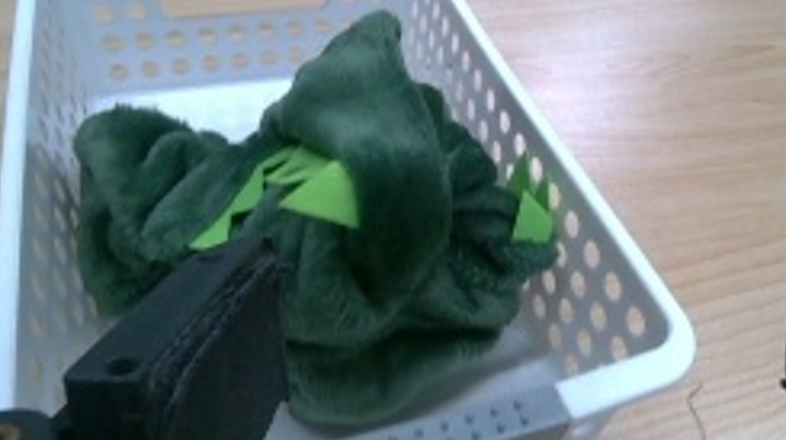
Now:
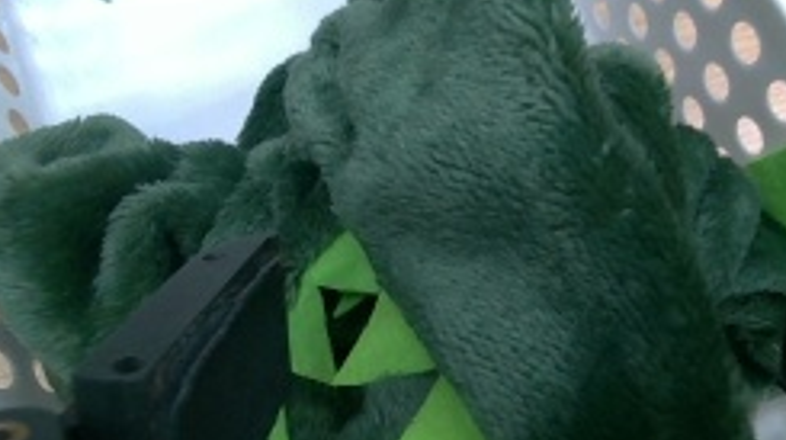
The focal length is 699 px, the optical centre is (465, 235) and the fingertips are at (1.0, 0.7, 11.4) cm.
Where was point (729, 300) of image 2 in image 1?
[474, 210]
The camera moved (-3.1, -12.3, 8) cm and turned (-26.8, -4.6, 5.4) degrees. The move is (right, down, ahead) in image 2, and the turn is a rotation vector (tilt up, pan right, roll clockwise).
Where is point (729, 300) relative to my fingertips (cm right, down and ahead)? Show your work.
Match in image 1: (474, 210)
Lens distortion: small
Without the rotation = (474, 210) rotated by (26.8, 4.6, -5.4) degrees = (517, -155)
Shift in y = -155 - 300 = -455 px
Pixels from centre = -155 - 235 = -390 px
Depth = (focal length * move down - pixels from centre * move ahead) / shift = (699 * (-12.3) - (-390) * 8) / (-455) = (-8597.7 - (-3120)) / (-455) = -5477.7 / (-455) = 12.0 cm
Right of the camera = (x - centre x) * depth / focal length = (729 - 465) * 12.0 / 699 = 4.5 cm
Down from the camera = (y - centre y) * depth / focal length = (300 - 235) * 12.0 / 699 = 1.1 cm
Offset = (right, down, depth) - fingertips = (4.5, 1.1, 12.0) - (1.0, 0.7, 11.4) = (3.5, 0.4, 0.6) cm
Is that point where the fingertips would close? maybe
